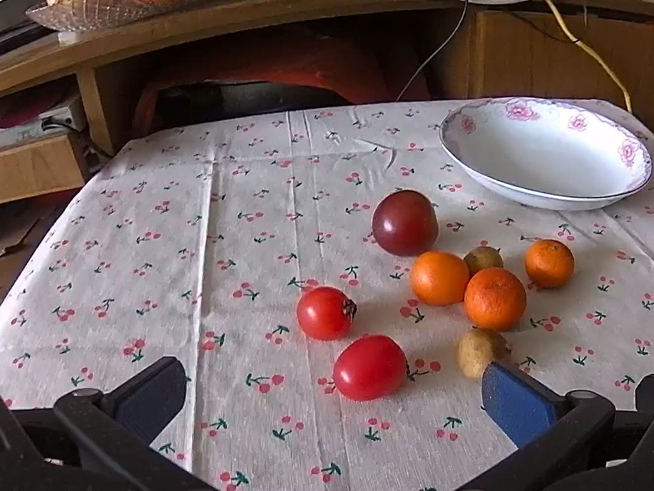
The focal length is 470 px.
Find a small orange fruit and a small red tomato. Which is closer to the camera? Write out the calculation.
Small orange fruit: at (438, 275), depth ≈ 25.2 cm
Small red tomato: at (368, 369), depth ≈ 20.4 cm
Comparison: 20.4 < 25.2
Closer: small red tomato
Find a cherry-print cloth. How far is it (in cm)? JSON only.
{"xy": [194, 242], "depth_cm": 32.0}
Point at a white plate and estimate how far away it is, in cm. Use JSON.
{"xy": [546, 154], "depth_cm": 37.9}
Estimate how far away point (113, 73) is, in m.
0.424
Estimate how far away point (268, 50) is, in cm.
49.9
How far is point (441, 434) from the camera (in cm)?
19.8
